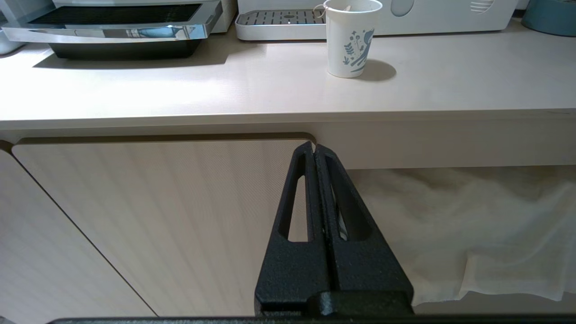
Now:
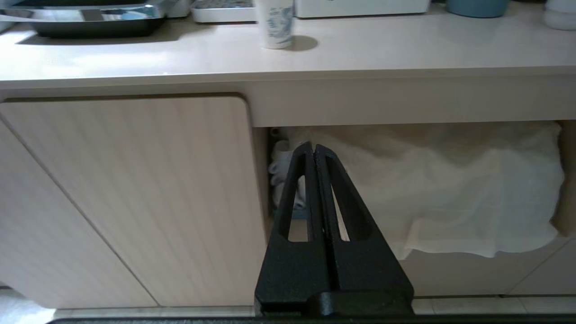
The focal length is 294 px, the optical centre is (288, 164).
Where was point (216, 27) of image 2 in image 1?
[265, 45]
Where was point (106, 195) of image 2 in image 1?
[133, 239]
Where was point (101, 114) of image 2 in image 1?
[137, 156]
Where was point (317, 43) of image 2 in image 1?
[394, 71]
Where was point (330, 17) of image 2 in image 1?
[394, 34]
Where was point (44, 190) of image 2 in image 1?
[61, 234]
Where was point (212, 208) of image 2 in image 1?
[254, 252]
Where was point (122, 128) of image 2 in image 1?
[160, 172]
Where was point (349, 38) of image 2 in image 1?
[428, 63]
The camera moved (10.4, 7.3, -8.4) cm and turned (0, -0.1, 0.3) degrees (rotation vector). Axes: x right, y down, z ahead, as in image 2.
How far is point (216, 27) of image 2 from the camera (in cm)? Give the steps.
Same point in image 1: (265, 45)
Lens distortion: small
With the camera's turn undone = (265, 45) rotated by (0, 0.1, -0.3) degrees = (265, 45)
Shift in x = 265 - 216 = 49 px
Pixels from centre = 265 - 288 = -23 px
Depth = (focal length · move right - pixels from centre · move ahead) / shift = (294 · 10.4 - (-23) · (-8.4)) / 49 = (3057.6 - 193.2) / 49 = 2864.4 / 49 = 58.5 cm
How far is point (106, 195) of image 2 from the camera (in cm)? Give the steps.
Same point in image 1: (133, 239)
Lens distortion: small
With the camera's turn undone = (133, 239) rotated by (0, 0.1, -0.3) degrees = (134, 240)
Shift in y = 240 - 195 = 45 px
Pixels from centre = 240 - 164 = 76 px
Depth = (focal length · move down - pixels from centre · move ahead) / shift = (294 · 7.3 - 76 · (-8.4)) / 45 = (2146.2 - (-638.4)) / 45 = 2784.6 / 45 = 61.9 cm
